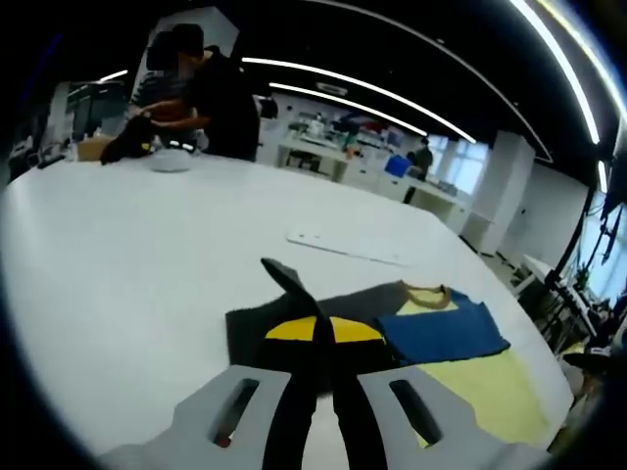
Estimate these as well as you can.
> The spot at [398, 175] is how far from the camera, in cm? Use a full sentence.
Relative to the camera, the spot at [398, 175] sits at a depth of 234cm.
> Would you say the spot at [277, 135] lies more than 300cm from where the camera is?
No.
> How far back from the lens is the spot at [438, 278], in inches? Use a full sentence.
Relative to the camera, the spot at [438, 278] sits at a depth of 17in.
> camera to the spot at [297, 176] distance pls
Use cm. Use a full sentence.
From where the picture was taken, the spot at [297, 176] is about 90cm away.
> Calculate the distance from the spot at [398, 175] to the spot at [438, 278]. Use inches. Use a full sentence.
A straight line from the spot at [398, 175] to the spot at [438, 278] would be 85in long.
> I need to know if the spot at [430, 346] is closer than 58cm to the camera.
Yes.
